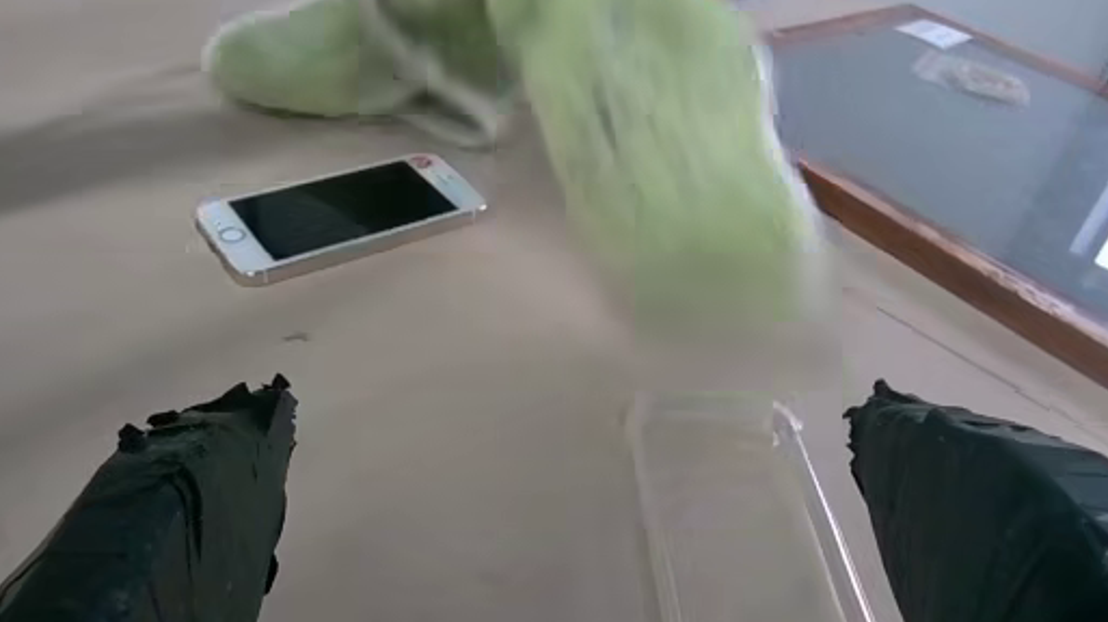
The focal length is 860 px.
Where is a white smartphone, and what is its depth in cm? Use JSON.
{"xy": [273, 236], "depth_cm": 33.0}
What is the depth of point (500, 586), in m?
0.221
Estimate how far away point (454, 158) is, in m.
0.397
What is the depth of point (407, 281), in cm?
31.9
